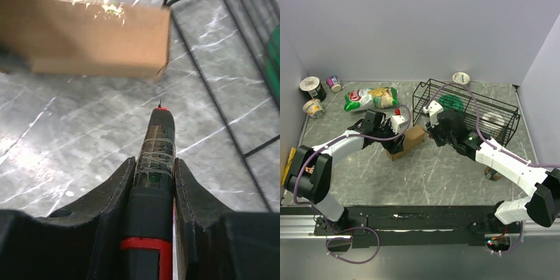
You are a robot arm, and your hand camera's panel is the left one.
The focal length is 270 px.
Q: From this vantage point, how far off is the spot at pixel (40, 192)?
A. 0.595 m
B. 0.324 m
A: B. 0.324 m
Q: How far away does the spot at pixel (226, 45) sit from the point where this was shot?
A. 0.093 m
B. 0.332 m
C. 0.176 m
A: B. 0.332 m
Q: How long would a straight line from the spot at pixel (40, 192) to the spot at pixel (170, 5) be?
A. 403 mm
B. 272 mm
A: B. 272 mm
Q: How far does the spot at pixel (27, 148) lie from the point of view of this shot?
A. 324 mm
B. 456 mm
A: A. 324 mm
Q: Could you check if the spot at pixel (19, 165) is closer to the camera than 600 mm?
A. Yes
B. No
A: A. Yes
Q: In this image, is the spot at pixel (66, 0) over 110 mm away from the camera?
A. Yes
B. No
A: A. Yes
